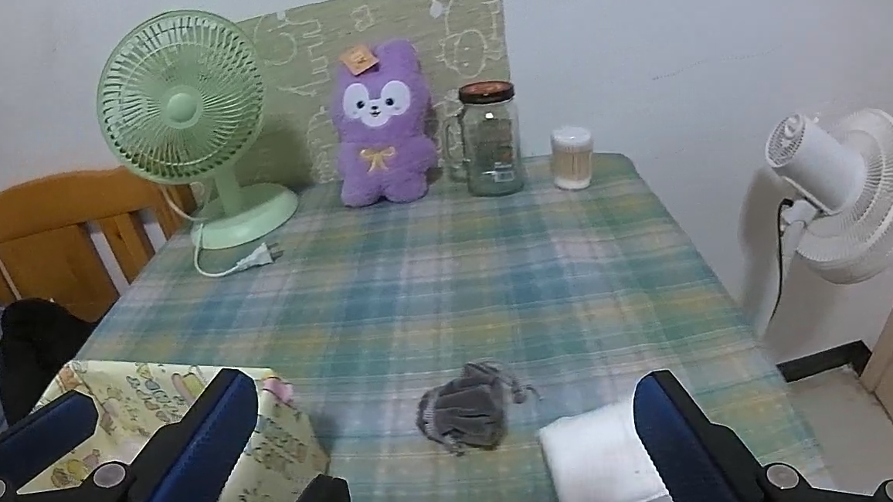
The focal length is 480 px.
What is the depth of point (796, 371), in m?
1.024
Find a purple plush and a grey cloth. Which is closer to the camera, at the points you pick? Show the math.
Purple plush: pixel (385, 157), depth ≈ 61.1 cm
Grey cloth: pixel (463, 412), depth ≈ 28.3 cm
Depths: 28.3 < 61.1
Closer to the camera: grey cloth
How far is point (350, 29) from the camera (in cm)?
62.5
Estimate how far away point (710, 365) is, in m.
0.326
